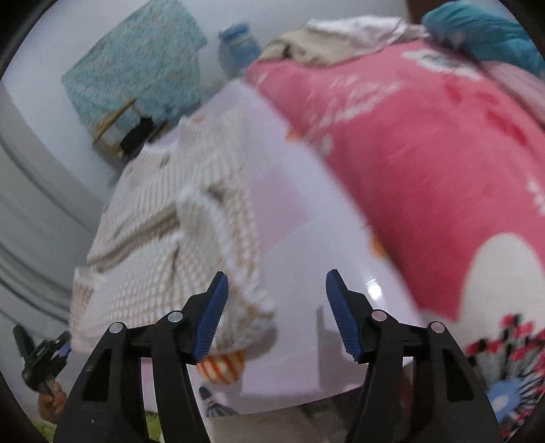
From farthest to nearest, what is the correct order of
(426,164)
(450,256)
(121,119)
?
(121,119) → (426,164) → (450,256)

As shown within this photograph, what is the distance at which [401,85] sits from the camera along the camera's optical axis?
21.3 centimetres

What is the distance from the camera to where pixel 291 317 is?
16.2cm

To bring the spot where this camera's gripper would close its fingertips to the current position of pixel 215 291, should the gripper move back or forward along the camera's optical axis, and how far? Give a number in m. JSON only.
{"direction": "back", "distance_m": 0.036}

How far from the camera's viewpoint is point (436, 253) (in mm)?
124

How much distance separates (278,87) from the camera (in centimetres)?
37.1

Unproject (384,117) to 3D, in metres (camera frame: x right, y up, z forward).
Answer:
(0.123, 0.125, 0.198)

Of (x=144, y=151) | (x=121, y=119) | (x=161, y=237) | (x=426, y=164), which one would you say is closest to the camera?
(x=426, y=164)

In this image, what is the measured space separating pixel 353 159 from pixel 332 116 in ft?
0.292

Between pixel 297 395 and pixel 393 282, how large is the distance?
11.5 cm

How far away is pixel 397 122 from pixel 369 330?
0.709ft

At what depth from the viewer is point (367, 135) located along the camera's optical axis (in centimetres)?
20.2

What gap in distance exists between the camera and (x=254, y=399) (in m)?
0.128

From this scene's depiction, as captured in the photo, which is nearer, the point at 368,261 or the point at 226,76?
the point at 368,261

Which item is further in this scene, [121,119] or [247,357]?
[121,119]

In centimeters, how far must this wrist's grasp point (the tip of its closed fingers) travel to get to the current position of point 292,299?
5.0

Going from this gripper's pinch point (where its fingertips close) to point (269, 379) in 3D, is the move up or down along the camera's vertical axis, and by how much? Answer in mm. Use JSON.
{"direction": "down", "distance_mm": 89}

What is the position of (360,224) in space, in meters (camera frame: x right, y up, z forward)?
(0.074, 0.000, 0.180)

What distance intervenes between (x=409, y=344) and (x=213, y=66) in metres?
1.928

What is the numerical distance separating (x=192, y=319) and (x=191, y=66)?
187.9 cm

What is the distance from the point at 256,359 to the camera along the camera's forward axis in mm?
152

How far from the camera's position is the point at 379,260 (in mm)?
154

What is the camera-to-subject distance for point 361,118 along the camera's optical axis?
0.216 m

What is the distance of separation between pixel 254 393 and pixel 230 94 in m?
0.664

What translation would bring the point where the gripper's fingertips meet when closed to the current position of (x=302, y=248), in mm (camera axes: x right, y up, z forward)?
(22, 15, 62)

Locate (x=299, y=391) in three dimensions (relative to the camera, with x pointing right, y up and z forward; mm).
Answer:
(17, -127, 123)

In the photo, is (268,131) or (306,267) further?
(268,131)
